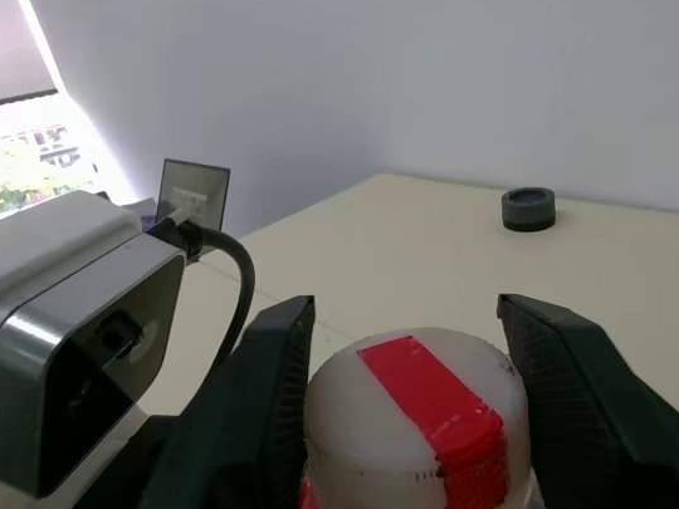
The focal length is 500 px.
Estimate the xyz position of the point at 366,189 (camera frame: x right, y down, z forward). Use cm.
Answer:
(4.6, -11.0, 83.1)

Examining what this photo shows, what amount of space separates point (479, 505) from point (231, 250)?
11.5 cm

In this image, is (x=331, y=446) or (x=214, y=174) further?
(x=214, y=174)

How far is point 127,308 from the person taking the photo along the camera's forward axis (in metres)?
0.105

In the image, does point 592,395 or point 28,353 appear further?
point 28,353

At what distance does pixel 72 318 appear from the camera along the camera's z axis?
0.092m

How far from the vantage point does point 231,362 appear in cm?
7.5

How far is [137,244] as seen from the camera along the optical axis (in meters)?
0.114

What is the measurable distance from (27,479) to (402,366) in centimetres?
7.8

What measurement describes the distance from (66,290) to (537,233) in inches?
22.06

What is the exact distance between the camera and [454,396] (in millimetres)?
77

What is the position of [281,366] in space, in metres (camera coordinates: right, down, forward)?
(-0.009, 0.017, 0.073)

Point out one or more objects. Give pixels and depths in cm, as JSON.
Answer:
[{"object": "pale cap", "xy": [414, 434], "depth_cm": 7.2}]

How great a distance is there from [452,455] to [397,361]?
22mm

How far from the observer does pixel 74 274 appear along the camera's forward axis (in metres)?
0.101

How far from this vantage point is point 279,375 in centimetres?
7.2

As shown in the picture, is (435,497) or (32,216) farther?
(32,216)

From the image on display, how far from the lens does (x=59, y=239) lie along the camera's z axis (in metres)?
0.103
